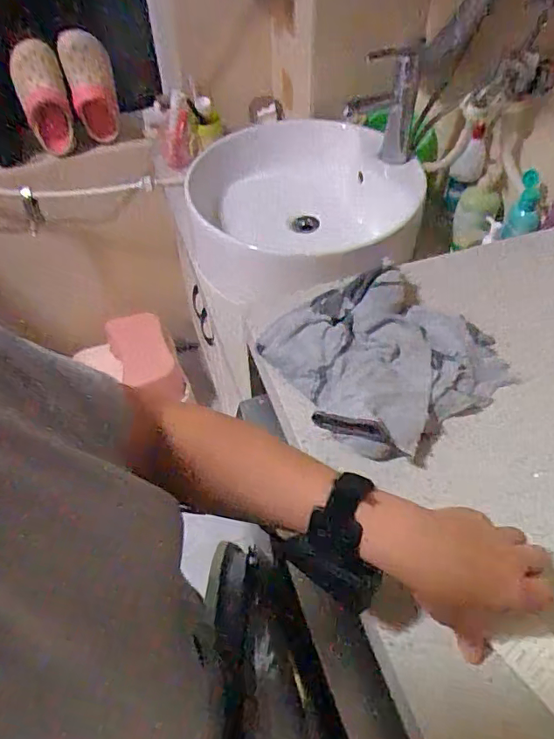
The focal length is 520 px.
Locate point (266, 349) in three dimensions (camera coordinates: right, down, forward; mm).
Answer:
(-11, -22, 574)

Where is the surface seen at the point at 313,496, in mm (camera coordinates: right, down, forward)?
(25, 87, 358)

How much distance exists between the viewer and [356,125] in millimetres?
1143

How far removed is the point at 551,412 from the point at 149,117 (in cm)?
119.1

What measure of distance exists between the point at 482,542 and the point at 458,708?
0.12 metres

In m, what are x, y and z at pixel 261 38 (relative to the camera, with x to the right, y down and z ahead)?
(-0.034, -0.734, 1.161)

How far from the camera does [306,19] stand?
96.7 cm

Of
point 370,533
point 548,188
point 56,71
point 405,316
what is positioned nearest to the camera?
point 370,533

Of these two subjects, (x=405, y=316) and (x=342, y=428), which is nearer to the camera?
(x=342, y=428)

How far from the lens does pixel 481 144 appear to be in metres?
0.97

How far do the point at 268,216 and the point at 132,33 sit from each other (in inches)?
21.36

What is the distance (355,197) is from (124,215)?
25.50 inches

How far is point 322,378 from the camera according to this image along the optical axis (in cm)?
53.3

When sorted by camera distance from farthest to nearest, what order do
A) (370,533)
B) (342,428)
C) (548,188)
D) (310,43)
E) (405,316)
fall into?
1. (310,43)
2. (548,188)
3. (405,316)
4. (342,428)
5. (370,533)

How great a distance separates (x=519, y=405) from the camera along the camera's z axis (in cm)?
53.5

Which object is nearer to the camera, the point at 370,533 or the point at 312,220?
the point at 370,533

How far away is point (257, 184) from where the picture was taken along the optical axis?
3.849 ft

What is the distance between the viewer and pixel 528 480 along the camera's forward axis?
0.49 metres

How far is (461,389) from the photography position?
21.24 inches

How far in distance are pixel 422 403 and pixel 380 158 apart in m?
0.68

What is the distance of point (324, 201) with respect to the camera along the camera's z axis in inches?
43.54

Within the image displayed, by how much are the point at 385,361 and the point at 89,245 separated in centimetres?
117.9
